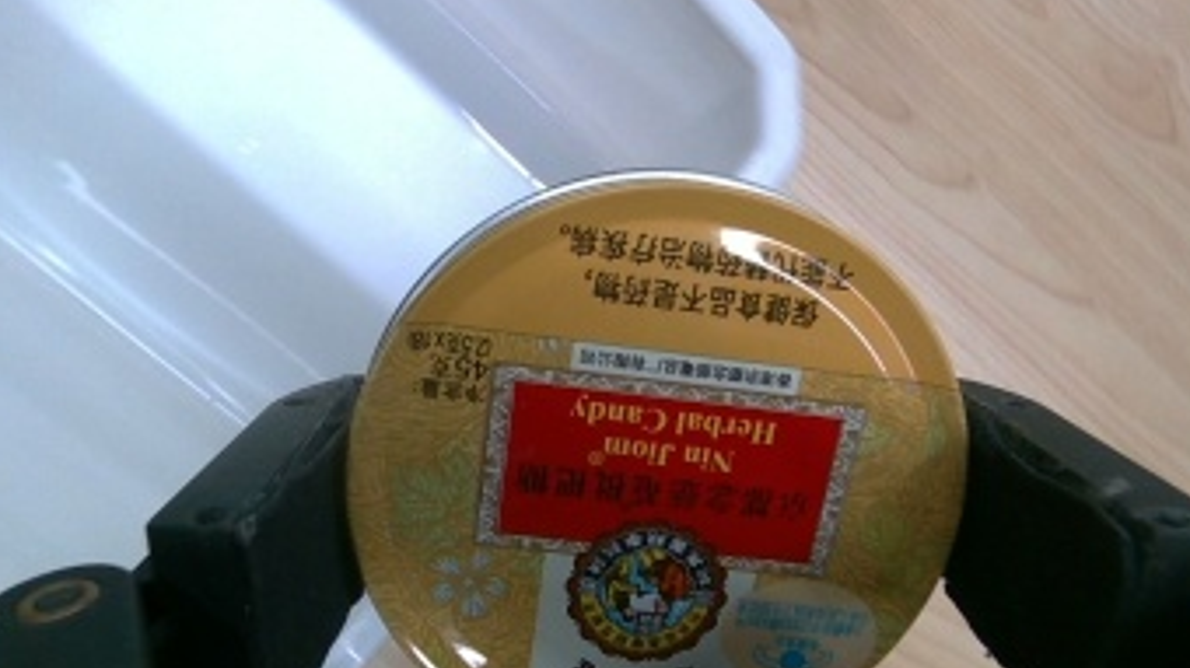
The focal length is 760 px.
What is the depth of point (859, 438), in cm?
8.2
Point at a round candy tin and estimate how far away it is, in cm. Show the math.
Position in the image: (659, 459)
Endpoints: (351, 466), (964, 466)
Size in pixels = 964 - 351 = 613 px
Real size ~ 6.8 cm
Distance = focal length * real size / size in pixels = 760 * 6.8 / 613 = 8.4 cm
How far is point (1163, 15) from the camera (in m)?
0.267
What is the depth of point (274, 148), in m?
0.247
